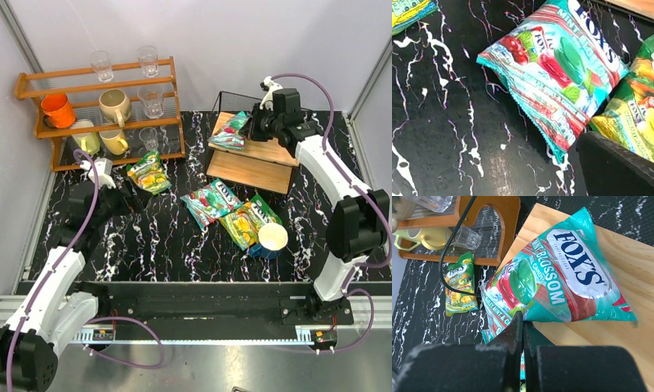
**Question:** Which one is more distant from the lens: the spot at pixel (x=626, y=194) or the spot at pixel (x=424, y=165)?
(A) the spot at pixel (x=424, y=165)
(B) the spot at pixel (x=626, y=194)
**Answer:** A

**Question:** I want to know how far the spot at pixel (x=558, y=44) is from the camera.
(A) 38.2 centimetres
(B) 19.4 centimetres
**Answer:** A

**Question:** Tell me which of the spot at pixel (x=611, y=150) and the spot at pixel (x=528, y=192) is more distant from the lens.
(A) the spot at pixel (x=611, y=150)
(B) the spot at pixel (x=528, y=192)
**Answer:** B

